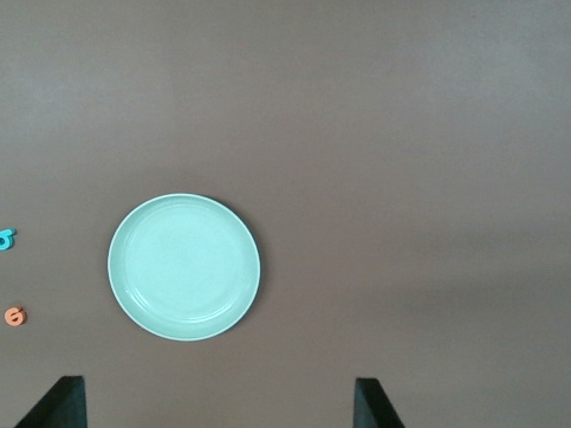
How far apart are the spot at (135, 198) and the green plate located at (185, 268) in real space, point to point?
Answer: around 11.5 centimetres
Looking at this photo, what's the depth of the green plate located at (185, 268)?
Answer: around 60.4 centimetres
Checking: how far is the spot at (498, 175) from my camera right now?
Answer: around 60.2 centimetres
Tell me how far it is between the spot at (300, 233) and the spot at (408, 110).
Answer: around 20.6 centimetres
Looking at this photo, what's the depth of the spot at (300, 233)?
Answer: around 60.6 centimetres
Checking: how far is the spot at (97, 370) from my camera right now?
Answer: around 63.0 centimetres
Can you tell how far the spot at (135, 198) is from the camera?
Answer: around 59.3 centimetres
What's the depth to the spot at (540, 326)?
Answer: around 63.6 centimetres
